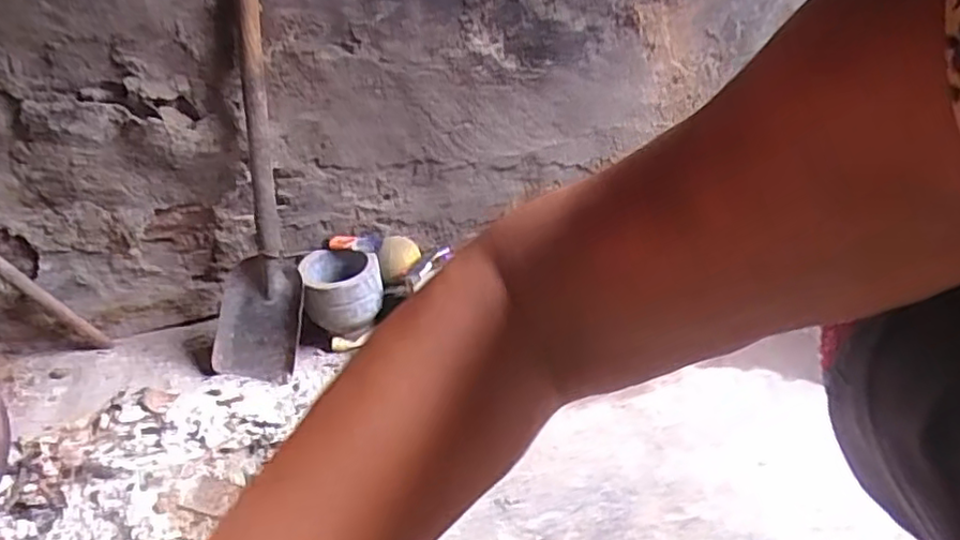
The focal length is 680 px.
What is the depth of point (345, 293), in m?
0.881
